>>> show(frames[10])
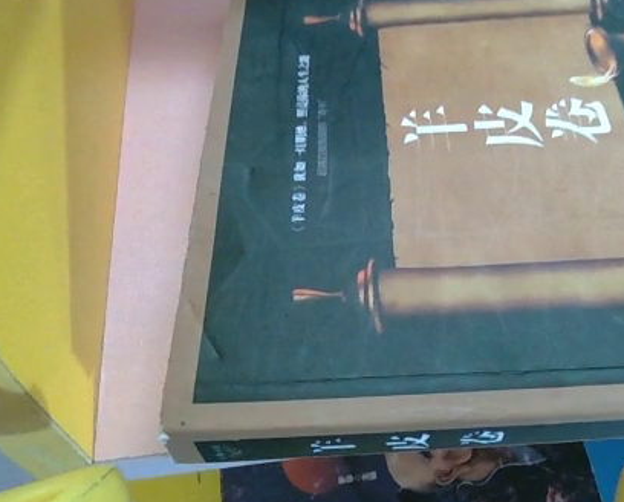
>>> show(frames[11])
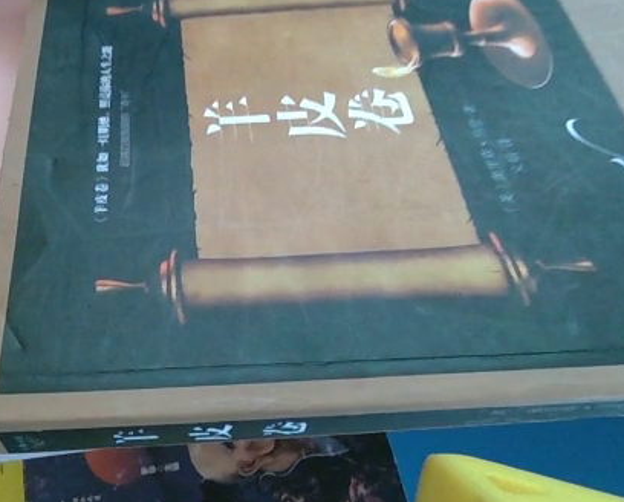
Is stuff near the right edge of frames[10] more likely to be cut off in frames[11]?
No
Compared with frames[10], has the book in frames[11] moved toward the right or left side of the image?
Left
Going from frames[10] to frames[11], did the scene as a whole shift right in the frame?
No
